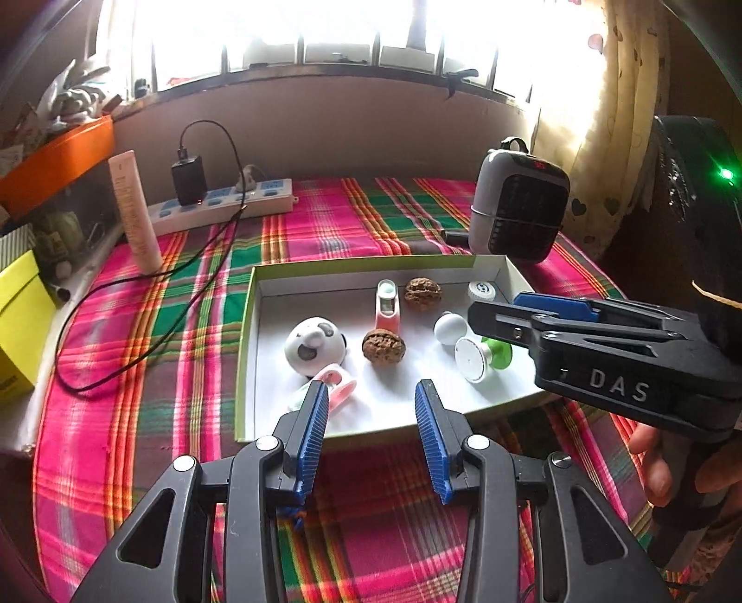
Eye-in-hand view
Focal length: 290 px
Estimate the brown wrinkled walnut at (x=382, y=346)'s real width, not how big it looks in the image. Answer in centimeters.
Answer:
It measures about 3.0 cm.
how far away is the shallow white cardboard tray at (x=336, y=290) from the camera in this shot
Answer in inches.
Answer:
Looks like 9.9 in.
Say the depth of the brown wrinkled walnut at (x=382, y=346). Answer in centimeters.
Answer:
Roughly 18.9 cm from the viewpoint.
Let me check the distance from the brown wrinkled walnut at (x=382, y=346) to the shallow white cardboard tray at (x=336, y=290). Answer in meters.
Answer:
Straight line: 0.086 m.
